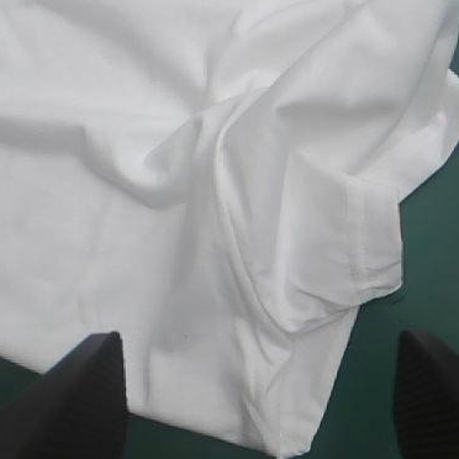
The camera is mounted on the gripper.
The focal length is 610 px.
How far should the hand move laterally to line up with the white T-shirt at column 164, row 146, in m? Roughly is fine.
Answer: Left 0.05 m.
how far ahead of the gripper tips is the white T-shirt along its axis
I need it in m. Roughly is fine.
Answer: 0.21 m.
